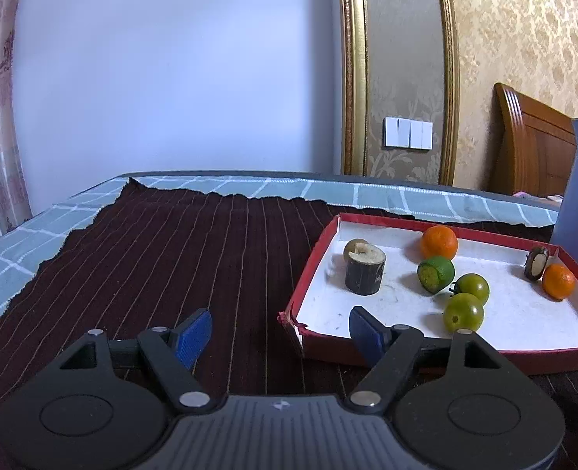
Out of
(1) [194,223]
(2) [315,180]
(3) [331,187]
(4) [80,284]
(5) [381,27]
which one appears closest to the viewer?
(4) [80,284]

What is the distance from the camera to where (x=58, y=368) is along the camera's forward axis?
58 millimetres

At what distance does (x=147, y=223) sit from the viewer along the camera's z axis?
396 mm

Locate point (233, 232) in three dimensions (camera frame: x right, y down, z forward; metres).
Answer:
(-0.071, -0.004, 0.369)

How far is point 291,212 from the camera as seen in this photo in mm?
426

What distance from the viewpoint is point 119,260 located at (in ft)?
0.989

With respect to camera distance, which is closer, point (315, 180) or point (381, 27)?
point (315, 180)

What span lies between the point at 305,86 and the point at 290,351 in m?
0.840

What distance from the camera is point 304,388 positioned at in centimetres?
16.4

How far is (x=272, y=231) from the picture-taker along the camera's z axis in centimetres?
36.7

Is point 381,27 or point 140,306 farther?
point 381,27

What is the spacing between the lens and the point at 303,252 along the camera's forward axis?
320 millimetres

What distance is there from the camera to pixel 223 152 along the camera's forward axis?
90.5cm

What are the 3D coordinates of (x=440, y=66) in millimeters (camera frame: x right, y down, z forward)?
(495, -549, 737)

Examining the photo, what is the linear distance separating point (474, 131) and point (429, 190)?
0.610 meters

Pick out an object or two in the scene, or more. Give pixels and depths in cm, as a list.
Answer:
- red tray [315, 253]: 25.2 cm

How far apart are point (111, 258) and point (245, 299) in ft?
0.621

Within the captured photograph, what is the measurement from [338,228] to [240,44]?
0.764 metres
